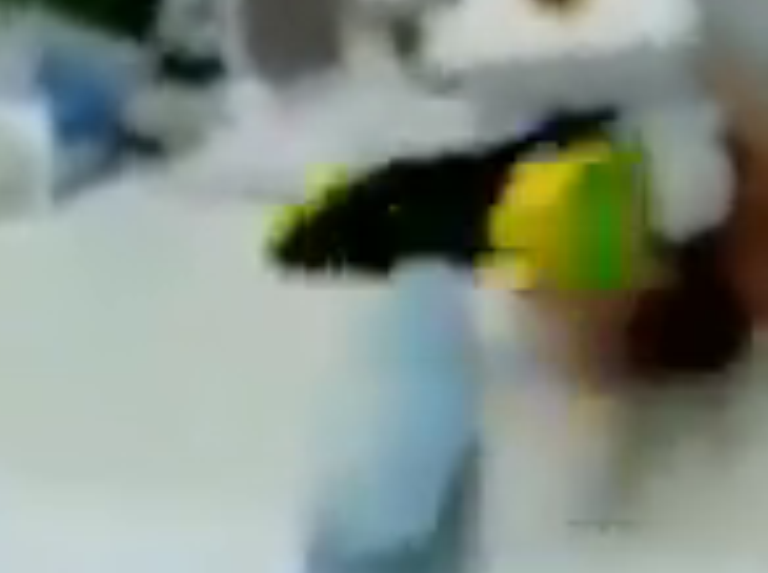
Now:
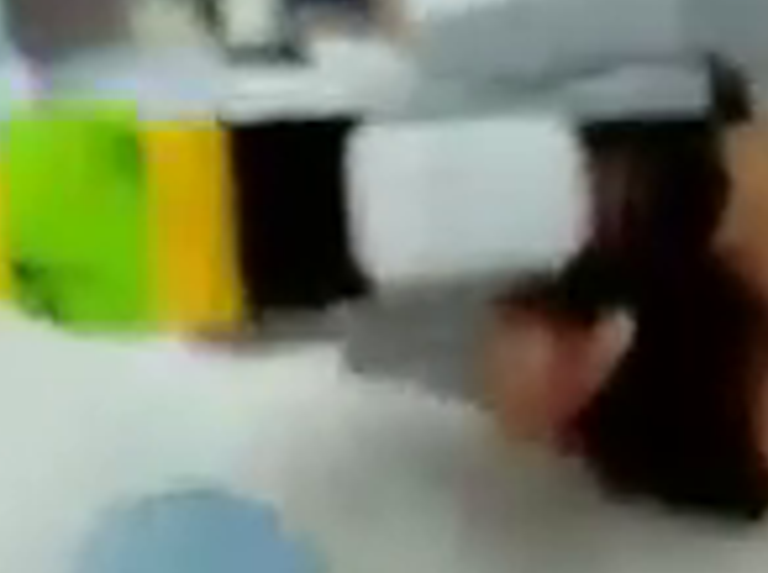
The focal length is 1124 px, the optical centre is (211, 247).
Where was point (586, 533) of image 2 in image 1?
[641, 400]
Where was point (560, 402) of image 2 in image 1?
[624, 306]
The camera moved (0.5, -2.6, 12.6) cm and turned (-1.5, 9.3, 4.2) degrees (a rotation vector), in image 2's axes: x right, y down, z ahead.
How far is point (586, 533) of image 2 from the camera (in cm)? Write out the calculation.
In image 1: (641, 400)
Lens distortion: too large to triangulate
Depth by eye ≈ 20.2 cm
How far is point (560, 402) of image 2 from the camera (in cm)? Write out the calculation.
In image 1: (624, 306)
Lens distortion: too large to triangulate
Depth by eye ≈ 19.3 cm
